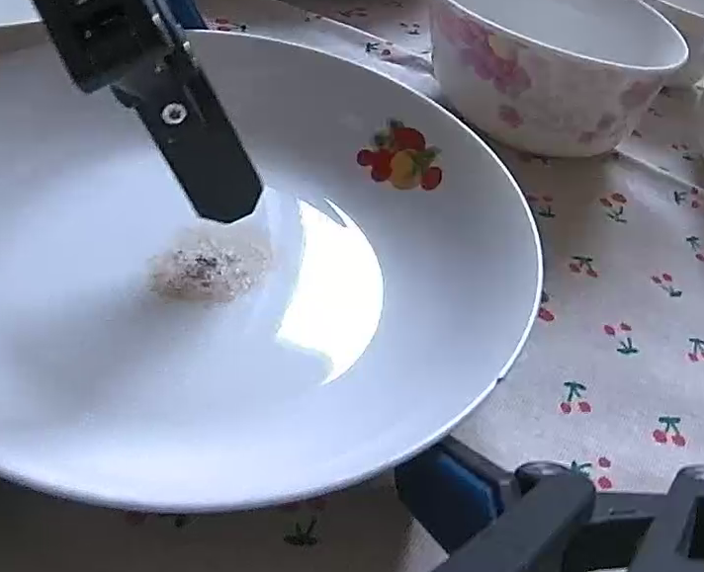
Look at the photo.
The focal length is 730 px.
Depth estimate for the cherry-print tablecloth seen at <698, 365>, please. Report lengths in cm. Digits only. 21.2
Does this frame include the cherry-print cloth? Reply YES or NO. YES
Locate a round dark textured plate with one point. no round dark textured plate in this image
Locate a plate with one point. <106, 365>
